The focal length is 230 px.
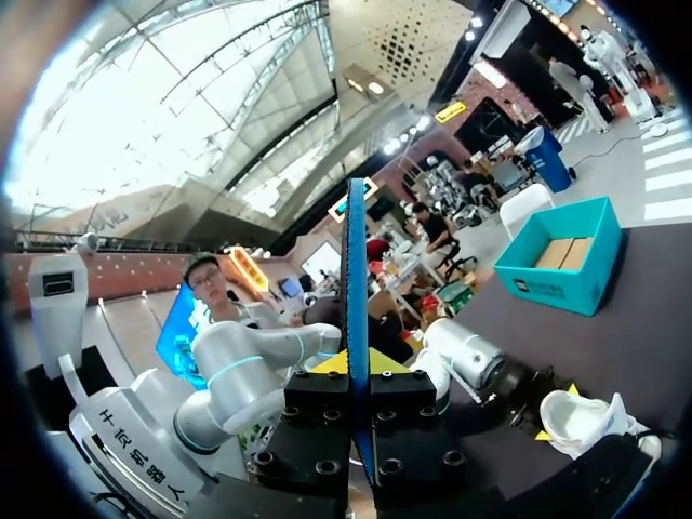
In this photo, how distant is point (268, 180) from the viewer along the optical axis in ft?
18.873

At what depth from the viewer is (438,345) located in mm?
453

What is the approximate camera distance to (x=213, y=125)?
3.300m

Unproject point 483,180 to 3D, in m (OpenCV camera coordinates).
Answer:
(2.092, -1.469, 3.291)

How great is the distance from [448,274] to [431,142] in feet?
16.263

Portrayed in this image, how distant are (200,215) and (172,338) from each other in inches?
176.92

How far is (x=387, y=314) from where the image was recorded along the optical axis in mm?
2664

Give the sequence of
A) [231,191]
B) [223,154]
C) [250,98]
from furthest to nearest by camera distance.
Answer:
[231,191] > [223,154] > [250,98]

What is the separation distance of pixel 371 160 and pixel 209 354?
770.3cm

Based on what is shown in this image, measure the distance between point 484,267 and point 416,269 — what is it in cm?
90.1

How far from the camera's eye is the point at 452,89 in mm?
4760

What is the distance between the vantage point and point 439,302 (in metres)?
2.256

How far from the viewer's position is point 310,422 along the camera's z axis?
0.065 meters

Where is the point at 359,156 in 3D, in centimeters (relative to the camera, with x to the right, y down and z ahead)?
(-5.4, -358.0, 683.2)

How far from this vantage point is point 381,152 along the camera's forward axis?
271.68 inches

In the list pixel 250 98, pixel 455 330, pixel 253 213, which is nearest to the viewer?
pixel 455 330

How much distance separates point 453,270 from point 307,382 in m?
3.043

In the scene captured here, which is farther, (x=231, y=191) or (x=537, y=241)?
(x=231, y=191)

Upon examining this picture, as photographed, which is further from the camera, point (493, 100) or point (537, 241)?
point (493, 100)

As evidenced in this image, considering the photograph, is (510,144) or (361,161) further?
(361,161)

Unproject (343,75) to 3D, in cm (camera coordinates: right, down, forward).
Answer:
(-49.1, -524.3, 461.9)

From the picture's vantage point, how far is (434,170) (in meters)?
4.361

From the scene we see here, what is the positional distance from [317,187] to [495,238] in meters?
5.824
